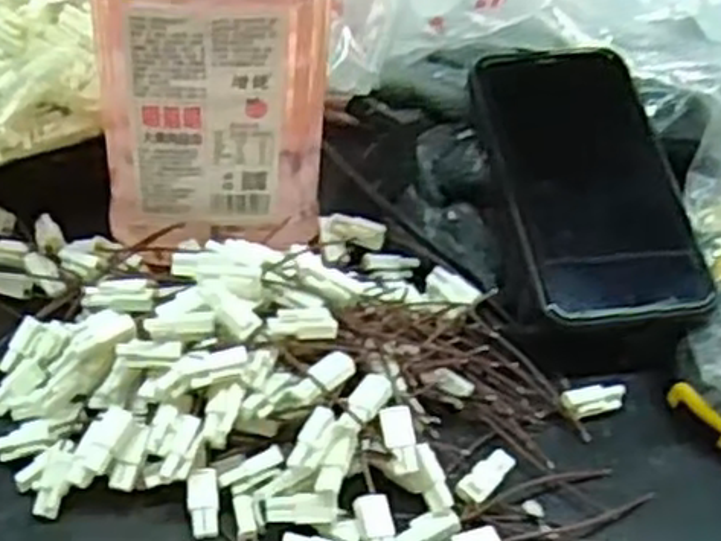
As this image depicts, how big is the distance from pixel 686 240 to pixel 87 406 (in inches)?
10.46

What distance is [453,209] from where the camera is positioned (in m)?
0.475

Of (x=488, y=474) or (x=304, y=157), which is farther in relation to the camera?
(x=304, y=157)

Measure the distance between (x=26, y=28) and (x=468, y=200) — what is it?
0.719 ft

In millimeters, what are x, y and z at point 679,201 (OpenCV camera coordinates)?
(140, -30, 467)

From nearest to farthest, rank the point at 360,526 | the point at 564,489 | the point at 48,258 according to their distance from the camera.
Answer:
1. the point at 360,526
2. the point at 564,489
3. the point at 48,258

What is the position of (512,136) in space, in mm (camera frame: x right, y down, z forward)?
(68, -60, 469)

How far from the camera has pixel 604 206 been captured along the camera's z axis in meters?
0.453

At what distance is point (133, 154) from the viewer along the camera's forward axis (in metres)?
0.407

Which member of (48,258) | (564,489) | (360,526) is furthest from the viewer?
(48,258)

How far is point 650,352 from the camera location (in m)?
0.441

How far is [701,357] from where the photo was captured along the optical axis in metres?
0.424

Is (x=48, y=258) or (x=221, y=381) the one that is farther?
(x=48, y=258)

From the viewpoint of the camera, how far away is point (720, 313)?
44.1 centimetres

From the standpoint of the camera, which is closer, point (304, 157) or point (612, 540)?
point (612, 540)

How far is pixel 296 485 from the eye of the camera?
363 millimetres

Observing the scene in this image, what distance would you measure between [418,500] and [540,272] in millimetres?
117

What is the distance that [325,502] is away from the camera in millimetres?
355

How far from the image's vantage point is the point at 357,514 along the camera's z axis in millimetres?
357

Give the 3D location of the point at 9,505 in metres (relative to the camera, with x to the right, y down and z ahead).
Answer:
(-0.133, 0.089, 0.362)

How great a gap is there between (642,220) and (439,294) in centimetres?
9.4

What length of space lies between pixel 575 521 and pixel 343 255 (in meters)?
0.156

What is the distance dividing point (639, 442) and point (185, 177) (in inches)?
8.51
